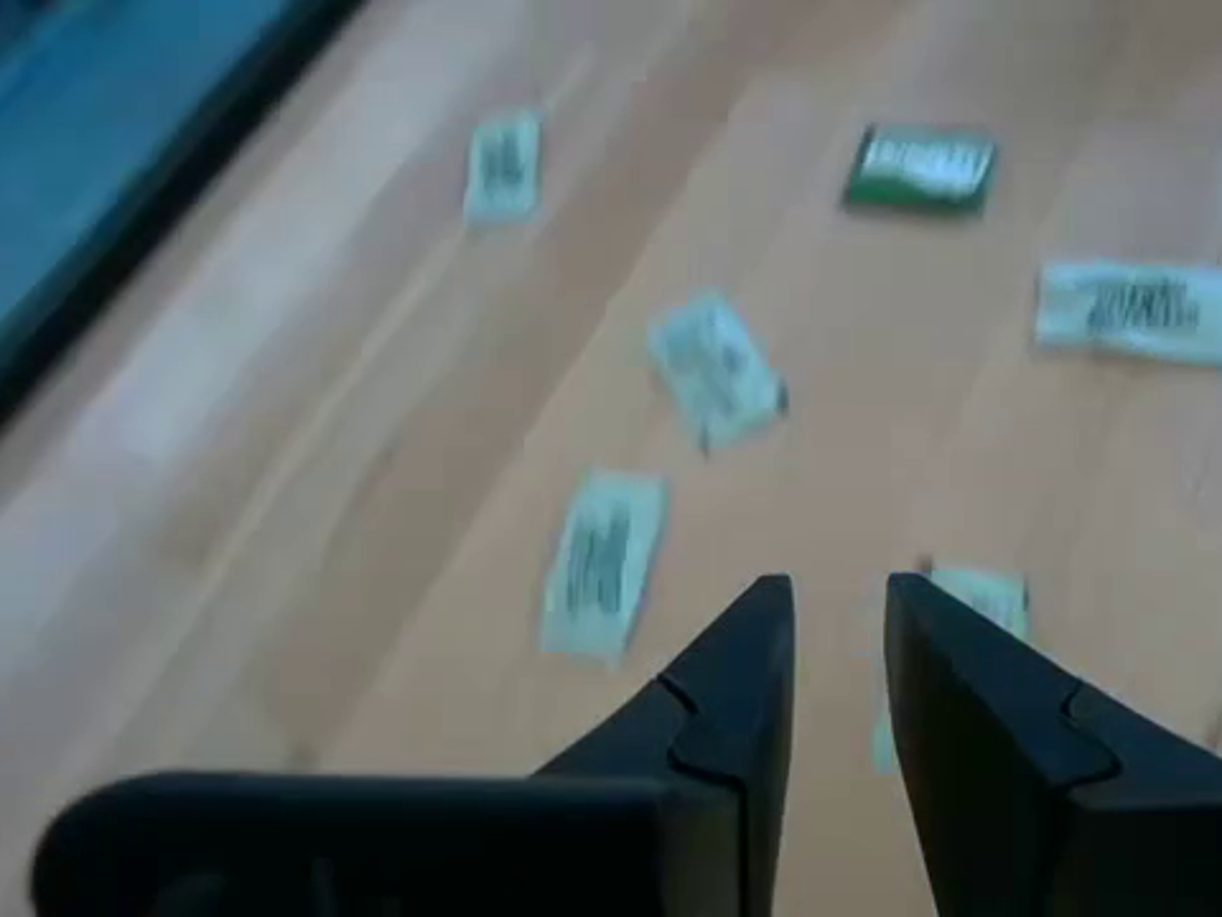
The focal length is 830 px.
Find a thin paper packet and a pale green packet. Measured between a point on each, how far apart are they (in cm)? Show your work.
Thin paper packet: pixel (724, 383), depth ~ 29.8 cm
Pale green packet: pixel (1149, 309), depth ~ 27.6 cm
Offset across the image ~ 14.5 cm
Depth offset = 29.8 - 27.6 = 2.2 cm
Total distance = sqrt(offset across the image**2 + depth offset**2) = sqrt(14.5**2 + 2.2**2) = 14.7 cm
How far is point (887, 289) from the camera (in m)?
0.302
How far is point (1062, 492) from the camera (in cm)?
25.7
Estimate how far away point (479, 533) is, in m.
0.293
